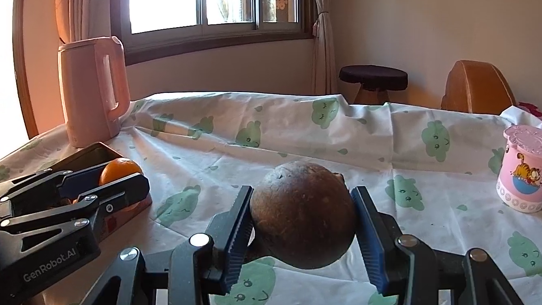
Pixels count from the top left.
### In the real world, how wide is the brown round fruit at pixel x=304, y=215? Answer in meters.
0.044 m.

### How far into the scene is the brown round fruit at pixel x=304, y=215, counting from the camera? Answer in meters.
0.088 m.

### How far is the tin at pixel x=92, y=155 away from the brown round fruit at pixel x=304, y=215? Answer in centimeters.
36.9 cm.

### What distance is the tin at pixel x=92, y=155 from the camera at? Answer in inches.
10.9 in.

